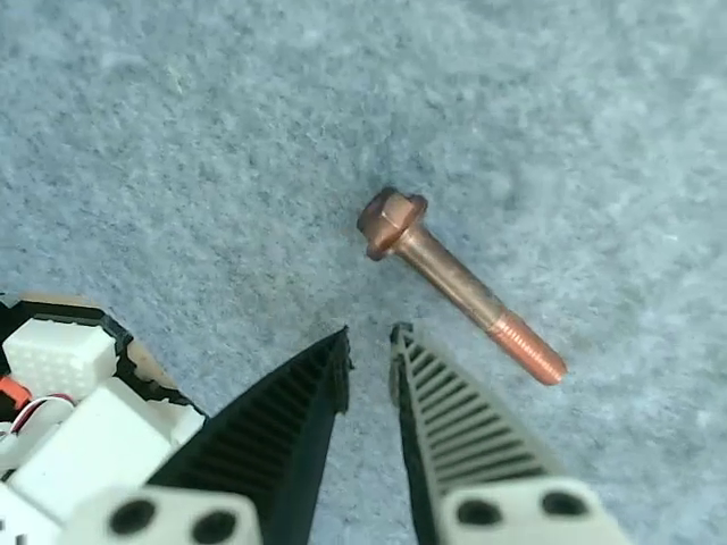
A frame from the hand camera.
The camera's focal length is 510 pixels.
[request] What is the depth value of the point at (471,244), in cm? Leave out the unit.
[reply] 13.7
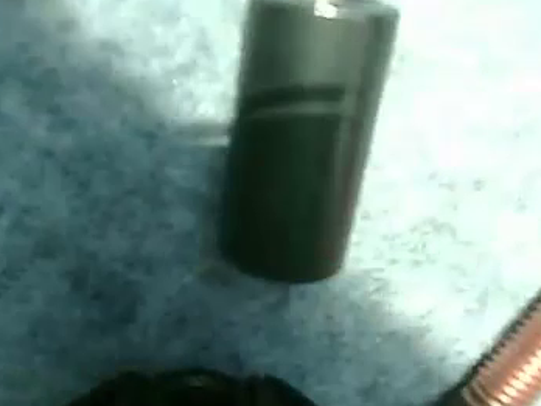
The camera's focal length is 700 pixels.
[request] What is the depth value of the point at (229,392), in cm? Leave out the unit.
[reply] 10.8
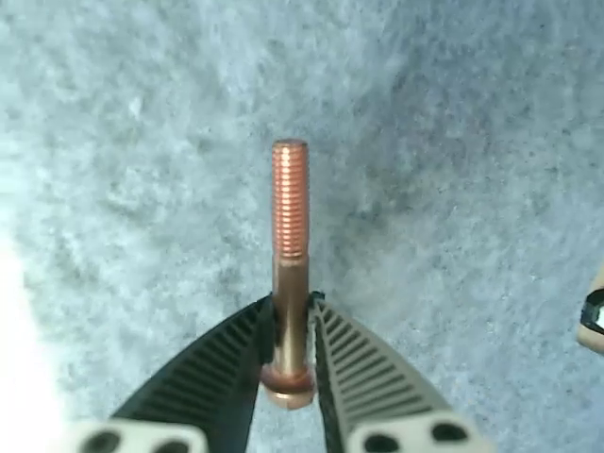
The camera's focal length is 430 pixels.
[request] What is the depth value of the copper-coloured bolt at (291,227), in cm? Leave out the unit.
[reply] 11.6
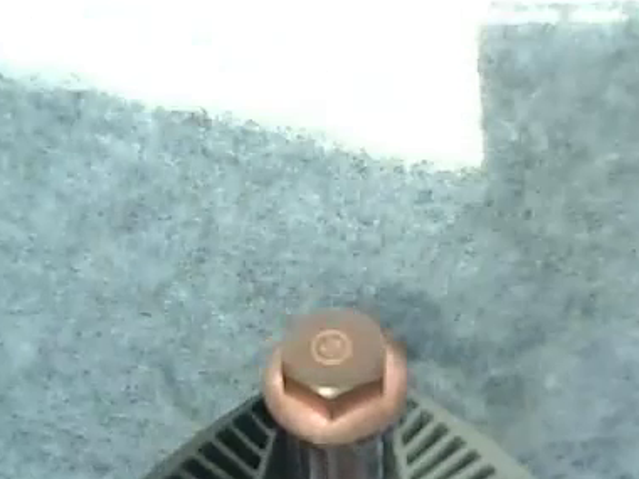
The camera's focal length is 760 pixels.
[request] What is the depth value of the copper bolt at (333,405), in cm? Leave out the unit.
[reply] 11.0
